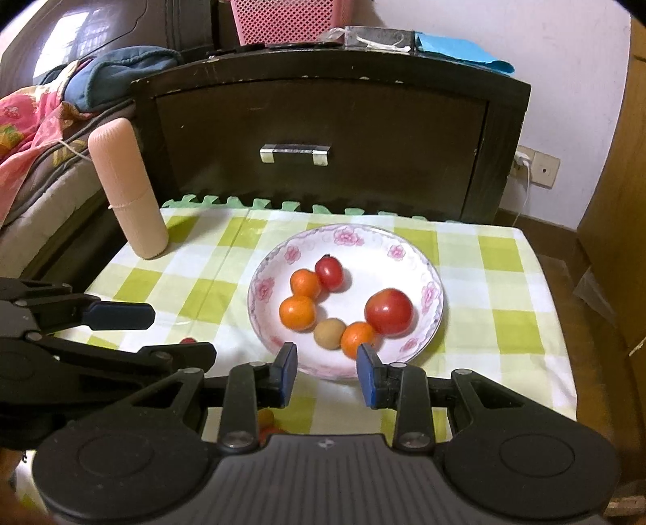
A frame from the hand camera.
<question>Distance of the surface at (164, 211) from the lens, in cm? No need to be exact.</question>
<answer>44</answer>
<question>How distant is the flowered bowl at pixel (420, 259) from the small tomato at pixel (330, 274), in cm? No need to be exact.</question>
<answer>9</answer>
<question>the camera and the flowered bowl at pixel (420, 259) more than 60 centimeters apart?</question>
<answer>No.</answer>
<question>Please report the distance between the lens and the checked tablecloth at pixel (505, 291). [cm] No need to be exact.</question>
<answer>30</answer>
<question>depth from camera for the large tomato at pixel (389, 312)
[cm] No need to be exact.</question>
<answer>25</answer>
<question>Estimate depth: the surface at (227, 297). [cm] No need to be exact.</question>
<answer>32</answer>
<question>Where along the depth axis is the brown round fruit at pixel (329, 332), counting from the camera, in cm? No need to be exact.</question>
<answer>25</answer>
